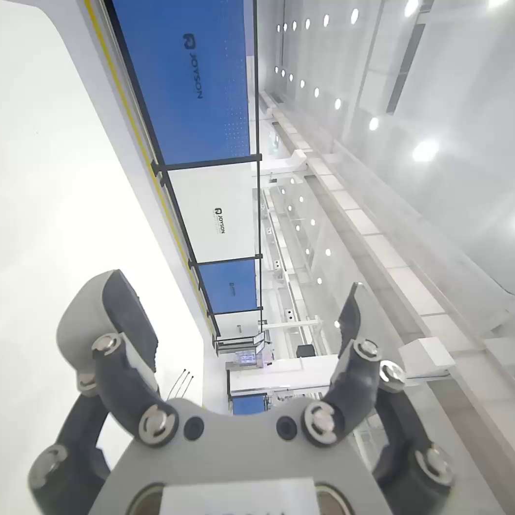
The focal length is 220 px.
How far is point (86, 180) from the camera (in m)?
0.291
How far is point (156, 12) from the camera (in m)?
1.083
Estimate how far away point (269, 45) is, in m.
6.031
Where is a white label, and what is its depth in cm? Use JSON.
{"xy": [277, 496], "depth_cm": 4.7}
